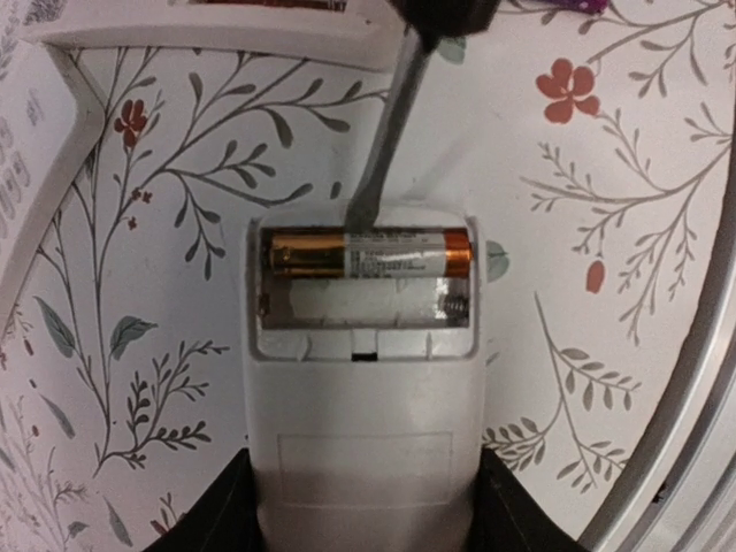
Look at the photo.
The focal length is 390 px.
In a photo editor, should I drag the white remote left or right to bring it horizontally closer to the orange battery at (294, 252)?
right
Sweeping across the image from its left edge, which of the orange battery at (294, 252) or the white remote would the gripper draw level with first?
the white remote
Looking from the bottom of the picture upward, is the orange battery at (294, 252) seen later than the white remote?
no
